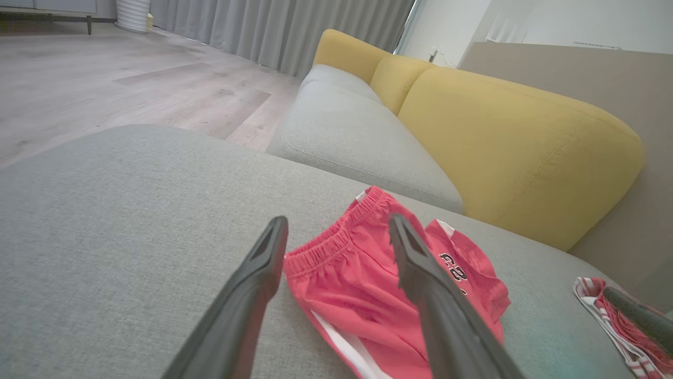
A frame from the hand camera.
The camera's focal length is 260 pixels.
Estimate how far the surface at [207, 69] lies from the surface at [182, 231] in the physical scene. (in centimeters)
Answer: approx. 252.3 cm
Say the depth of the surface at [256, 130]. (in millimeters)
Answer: approx. 1478 mm
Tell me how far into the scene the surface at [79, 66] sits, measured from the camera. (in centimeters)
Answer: approx. 136.8 cm
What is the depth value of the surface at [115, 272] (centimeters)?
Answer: approx. 18.7 cm
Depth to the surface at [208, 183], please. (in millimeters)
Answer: approx. 309 mm
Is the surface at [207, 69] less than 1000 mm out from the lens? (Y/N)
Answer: N
